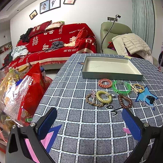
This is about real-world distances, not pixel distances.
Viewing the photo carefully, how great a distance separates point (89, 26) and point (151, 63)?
5.336 ft

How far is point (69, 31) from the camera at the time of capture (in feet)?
4.840

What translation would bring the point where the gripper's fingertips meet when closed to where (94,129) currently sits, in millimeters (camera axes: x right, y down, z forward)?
(17, 74, 33)

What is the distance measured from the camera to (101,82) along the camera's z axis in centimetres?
30.2

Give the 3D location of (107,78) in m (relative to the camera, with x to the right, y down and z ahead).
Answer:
(0.110, -0.015, 0.316)

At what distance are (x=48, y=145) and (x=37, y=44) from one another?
2180mm

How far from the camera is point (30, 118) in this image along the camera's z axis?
365 mm

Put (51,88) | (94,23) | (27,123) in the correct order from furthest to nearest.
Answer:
(94,23), (27,123), (51,88)

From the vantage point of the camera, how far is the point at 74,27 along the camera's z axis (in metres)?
1.440

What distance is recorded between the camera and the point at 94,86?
0.954 feet

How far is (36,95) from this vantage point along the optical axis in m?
0.364

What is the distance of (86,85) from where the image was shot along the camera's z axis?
0.296 meters

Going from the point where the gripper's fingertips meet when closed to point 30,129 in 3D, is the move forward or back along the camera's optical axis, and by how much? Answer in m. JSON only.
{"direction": "back", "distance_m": 0.073}

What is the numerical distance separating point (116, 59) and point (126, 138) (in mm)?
452

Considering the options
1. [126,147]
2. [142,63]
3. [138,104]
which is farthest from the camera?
[142,63]

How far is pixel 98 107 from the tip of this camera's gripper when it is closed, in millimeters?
98

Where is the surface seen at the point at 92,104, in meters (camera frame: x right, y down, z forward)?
(0.032, 0.068, 0.221)

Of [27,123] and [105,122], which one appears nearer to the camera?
[105,122]

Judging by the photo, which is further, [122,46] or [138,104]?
[122,46]

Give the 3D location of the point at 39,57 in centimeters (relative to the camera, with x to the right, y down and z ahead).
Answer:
(-80.8, -45.1, 126.2)

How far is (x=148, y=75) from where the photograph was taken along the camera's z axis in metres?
0.334

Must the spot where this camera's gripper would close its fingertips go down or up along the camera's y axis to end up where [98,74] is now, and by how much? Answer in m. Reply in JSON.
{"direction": "up", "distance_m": 0.070}

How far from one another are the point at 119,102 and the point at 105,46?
1175 mm

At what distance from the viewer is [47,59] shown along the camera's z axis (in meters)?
1.235

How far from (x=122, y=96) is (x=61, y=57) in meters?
1.151

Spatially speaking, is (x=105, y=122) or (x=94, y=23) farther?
(x=94, y=23)

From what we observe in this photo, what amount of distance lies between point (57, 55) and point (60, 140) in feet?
4.095
